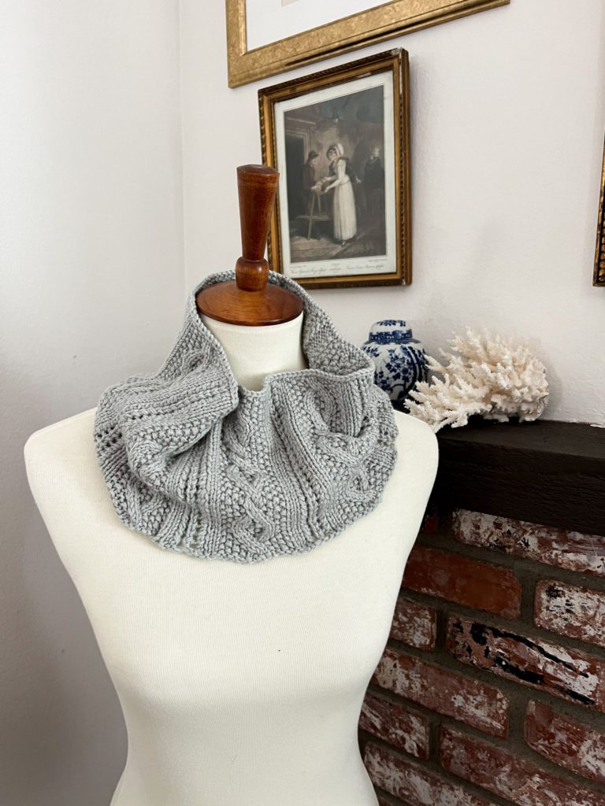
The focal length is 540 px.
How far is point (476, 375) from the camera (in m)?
0.763
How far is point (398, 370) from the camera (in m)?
0.831
